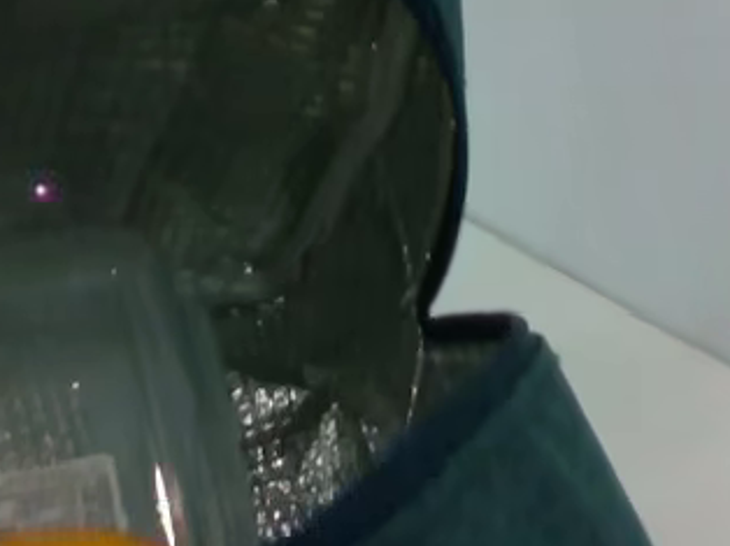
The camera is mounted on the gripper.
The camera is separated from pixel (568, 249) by 20.4 inches.
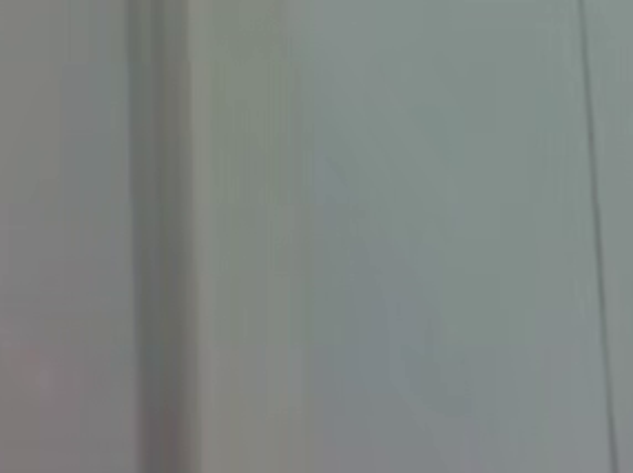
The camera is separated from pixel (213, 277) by 46.1 inches.
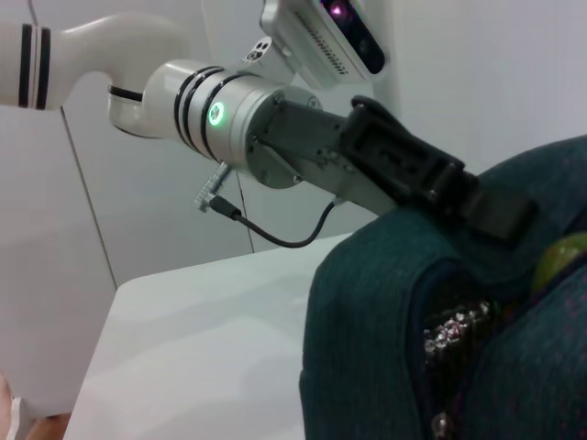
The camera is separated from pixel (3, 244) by 60.8 inches.
